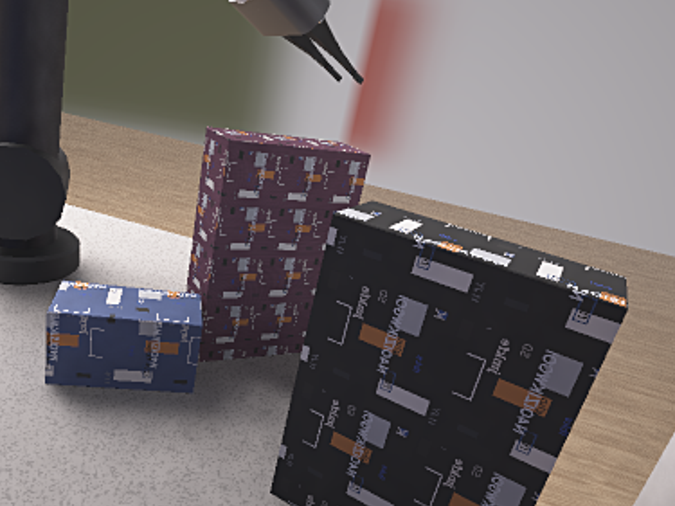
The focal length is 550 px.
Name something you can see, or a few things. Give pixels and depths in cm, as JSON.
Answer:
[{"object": "box", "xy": [123, 337], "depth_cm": 45.4}]

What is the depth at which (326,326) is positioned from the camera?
13.74 inches

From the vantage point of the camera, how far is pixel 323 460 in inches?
14.63

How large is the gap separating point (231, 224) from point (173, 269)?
28.1 cm

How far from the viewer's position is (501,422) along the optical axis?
1.032 feet

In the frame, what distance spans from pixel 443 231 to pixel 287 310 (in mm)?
269

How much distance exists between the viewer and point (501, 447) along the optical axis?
0.317m

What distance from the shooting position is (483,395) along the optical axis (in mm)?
316

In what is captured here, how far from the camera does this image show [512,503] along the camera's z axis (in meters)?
0.321

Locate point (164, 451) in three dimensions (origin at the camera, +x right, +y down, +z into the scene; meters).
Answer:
(-0.136, 0.156, 0.412)

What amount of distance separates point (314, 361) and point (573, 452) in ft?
5.206

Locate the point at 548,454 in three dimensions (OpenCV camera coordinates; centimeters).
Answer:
(11.3, 11.0, 30.7)

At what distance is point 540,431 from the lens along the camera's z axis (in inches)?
12.07

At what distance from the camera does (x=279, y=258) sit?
546mm
